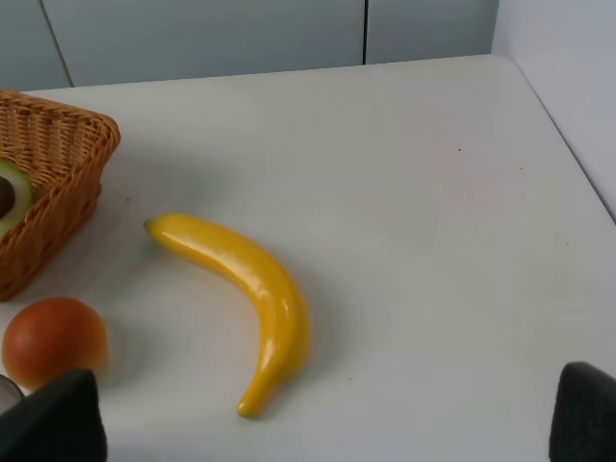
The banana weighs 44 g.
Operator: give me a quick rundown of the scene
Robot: A yellow banana lies on a plain white tabletop, with a round orange-red fruit to its left. Part of a brown woven basket with a cut avocado-like item in it shows at the left edge. Dark gripper fingers poke in at the bottom corners, and most of the right side of the table is empty.
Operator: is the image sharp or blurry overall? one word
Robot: Sharp
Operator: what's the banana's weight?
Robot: 44 g
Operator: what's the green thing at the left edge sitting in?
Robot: a brown woven basket
Operator: Say whether the small orange-red fruit at pixel (53, 339) is less than 0.7 meters from the pincer tips. True or false?
Robot: true
